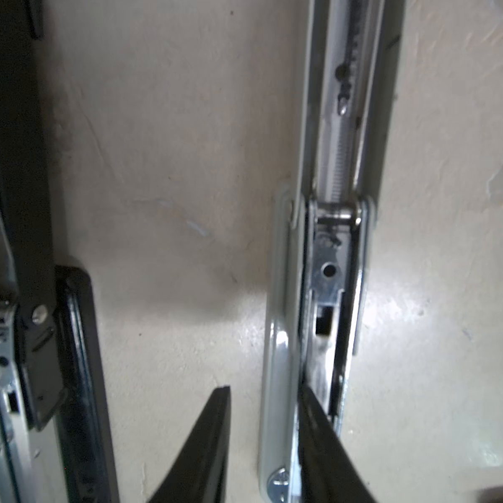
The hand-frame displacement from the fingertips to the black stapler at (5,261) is 8 cm left, 5 cm up and 1 cm forward.
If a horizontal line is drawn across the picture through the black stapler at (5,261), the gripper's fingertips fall below it.
